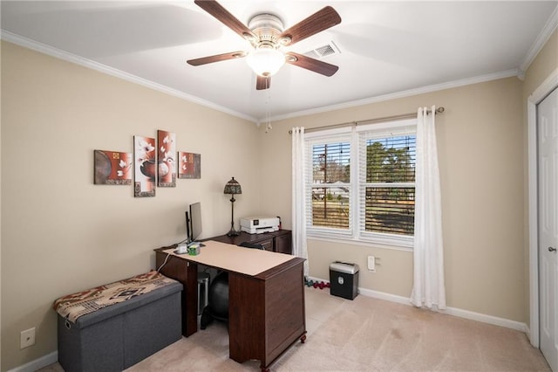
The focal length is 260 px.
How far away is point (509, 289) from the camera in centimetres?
256

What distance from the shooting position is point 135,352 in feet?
6.79

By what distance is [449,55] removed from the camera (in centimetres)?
226

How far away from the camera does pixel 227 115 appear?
381 centimetres

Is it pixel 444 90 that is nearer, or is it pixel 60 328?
pixel 60 328

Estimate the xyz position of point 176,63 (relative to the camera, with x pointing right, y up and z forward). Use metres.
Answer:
(-0.96, 1.14, 2.40)

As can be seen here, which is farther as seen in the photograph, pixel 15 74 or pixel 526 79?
pixel 526 79

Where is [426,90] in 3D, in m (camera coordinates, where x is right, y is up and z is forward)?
(1.71, 1.11, 2.98)

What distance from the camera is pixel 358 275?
3416 millimetres

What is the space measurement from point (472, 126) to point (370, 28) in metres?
1.74

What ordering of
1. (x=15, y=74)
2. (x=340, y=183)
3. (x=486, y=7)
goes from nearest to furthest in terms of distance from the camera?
1. (x=486, y=7)
2. (x=15, y=74)
3. (x=340, y=183)

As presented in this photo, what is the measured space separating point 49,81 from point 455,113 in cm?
391

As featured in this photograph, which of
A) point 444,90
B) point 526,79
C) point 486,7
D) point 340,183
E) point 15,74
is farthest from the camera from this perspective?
point 340,183

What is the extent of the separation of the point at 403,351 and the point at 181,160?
117 inches

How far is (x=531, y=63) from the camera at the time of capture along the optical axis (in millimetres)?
2268

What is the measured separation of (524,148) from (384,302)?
219 cm

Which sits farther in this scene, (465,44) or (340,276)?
(340,276)

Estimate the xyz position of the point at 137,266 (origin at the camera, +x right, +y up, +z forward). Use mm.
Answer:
(-1469, -836, 2670)

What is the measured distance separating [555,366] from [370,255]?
1.74 metres

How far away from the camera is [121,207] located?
101 inches

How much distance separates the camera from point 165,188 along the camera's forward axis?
296cm

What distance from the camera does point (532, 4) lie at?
64.1 inches

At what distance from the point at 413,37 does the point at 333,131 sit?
5.66ft
